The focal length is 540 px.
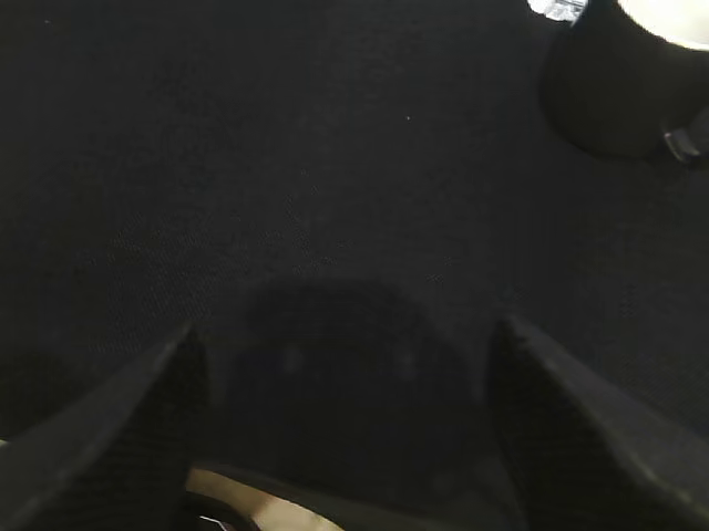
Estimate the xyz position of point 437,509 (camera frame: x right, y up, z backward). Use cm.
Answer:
(3.5, -11.4, -23.7)

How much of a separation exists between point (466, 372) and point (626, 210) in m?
0.130

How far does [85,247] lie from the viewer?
0.930 feet

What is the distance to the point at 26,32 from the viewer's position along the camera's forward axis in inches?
13.43

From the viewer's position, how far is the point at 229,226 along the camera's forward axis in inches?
11.42

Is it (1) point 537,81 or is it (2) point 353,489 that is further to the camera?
(1) point 537,81

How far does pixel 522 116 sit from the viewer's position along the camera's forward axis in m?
0.323

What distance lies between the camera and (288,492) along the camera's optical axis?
23.8 cm

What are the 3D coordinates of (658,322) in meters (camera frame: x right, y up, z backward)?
(0.151, -0.039, -0.274)

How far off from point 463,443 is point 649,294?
0.124 meters

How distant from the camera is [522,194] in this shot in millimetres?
302

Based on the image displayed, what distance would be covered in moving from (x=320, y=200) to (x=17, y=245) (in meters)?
0.158

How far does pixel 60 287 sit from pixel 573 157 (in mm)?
284

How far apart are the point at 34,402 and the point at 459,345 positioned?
0.658 ft

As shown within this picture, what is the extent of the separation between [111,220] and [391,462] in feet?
0.618

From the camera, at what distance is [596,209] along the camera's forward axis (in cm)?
29.9

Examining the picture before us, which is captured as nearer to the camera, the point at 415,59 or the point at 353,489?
the point at 353,489

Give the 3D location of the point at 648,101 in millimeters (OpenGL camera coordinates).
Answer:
(151, 75, -283)

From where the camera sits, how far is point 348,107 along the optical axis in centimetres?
32.3

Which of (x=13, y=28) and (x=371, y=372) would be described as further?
(x=13, y=28)

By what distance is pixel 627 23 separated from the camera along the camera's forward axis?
0.861 feet
